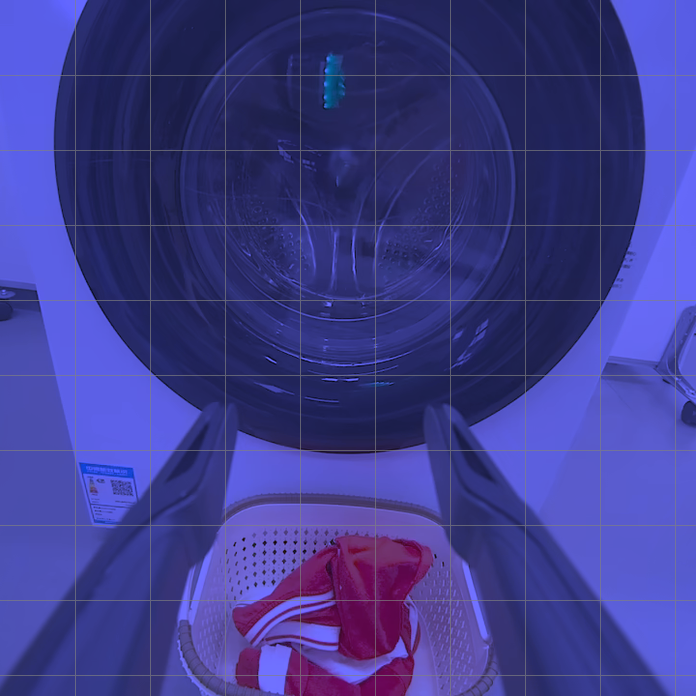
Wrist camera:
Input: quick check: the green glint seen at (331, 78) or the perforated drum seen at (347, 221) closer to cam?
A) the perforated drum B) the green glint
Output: B
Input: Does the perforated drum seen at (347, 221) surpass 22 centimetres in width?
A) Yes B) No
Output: A
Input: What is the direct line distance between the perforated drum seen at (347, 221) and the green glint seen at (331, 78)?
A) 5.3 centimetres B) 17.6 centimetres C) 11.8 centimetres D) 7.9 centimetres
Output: C
